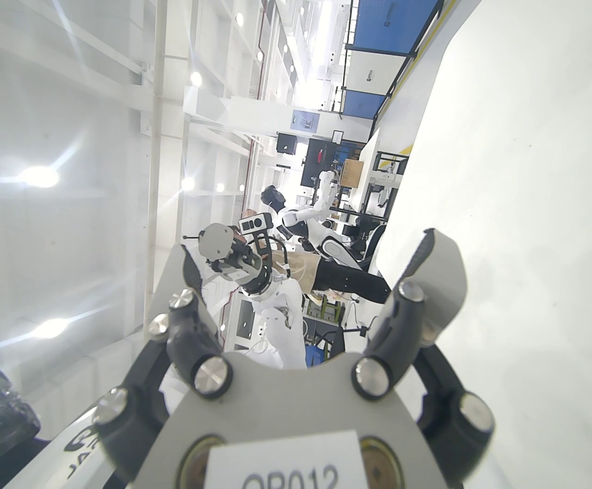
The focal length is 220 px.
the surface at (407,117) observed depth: 2.8 m
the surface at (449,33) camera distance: 2.1 m
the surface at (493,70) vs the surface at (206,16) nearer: The surface at (493,70)
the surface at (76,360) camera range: 3.1 m
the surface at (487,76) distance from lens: 0.3 m
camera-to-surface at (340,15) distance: 4.6 m
